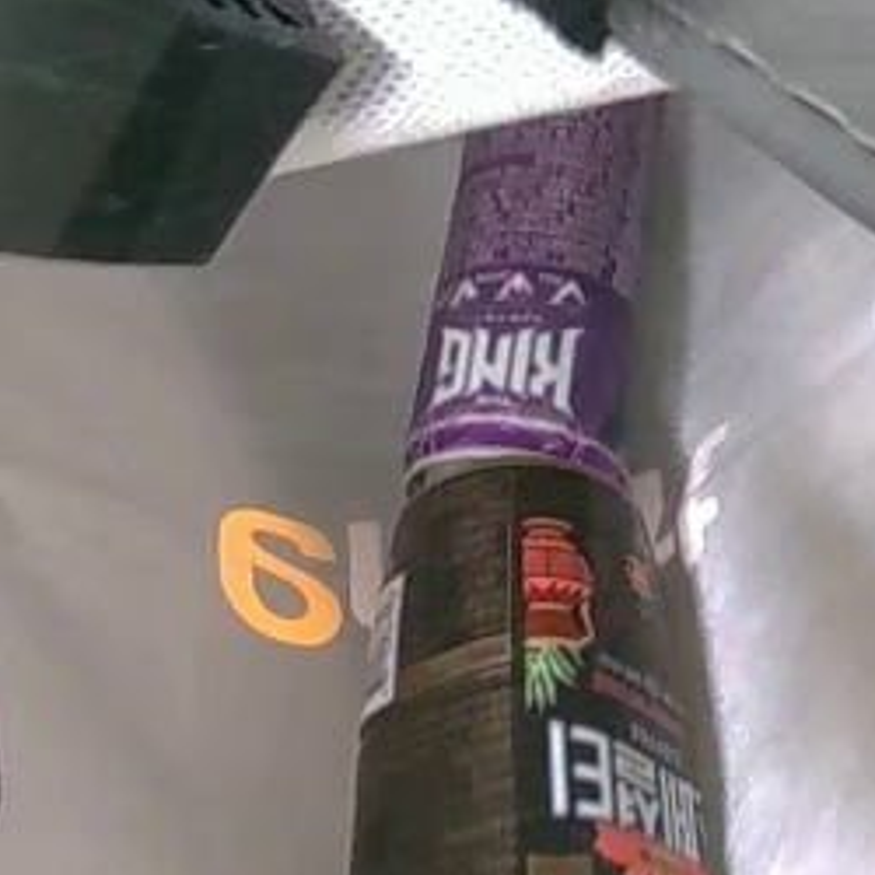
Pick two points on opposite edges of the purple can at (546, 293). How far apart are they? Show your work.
True span ≈ 4.8 cm
Edges: (440, 283), (632, 301)
Apparent span = √((632 − 440)² + (301 − 283)²) = 193 px
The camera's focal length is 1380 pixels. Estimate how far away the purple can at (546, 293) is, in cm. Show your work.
Depth = focal length × true span / apparent span = 1380 × 4.8 / 193 = 34.3 cm
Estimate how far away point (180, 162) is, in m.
0.103
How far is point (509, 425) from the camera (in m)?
0.312
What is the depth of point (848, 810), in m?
0.263
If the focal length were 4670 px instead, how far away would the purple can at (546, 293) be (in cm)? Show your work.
Depth = focal length × true span / apparent span = 4670 × 4.8 / 193 = 116.1 cm
